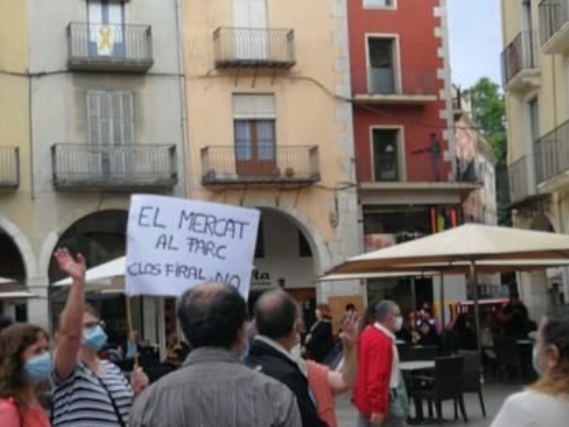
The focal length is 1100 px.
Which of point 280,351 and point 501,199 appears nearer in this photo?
point 280,351

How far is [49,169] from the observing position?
26584 millimetres

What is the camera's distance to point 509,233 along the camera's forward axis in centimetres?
1512

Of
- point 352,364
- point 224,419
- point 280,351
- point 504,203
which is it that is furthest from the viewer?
point 504,203

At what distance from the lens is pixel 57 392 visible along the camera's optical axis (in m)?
5.18

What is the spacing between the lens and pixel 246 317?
3575 mm

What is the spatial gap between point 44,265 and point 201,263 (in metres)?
20.5

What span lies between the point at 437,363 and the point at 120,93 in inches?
609

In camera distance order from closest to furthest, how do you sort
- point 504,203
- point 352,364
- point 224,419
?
point 224,419 < point 352,364 < point 504,203

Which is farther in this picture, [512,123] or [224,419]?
[512,123]

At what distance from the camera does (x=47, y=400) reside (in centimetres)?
519

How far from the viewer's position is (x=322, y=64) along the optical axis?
29.6m

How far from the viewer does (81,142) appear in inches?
1060

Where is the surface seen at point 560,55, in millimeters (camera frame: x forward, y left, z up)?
(24895, -6001, 3469)

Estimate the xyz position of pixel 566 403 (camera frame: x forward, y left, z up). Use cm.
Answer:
(309, -76, -52)

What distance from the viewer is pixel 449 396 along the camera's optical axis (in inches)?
565

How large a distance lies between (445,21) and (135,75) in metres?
9.55

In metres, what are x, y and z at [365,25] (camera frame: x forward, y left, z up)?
(31.20, -2.22, 5.26)

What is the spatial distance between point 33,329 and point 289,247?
84.9ft

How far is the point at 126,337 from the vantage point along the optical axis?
27.2m

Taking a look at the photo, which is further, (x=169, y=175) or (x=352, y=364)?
(x=169, y=175)

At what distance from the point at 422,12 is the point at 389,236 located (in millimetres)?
6475

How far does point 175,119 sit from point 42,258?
4923mm
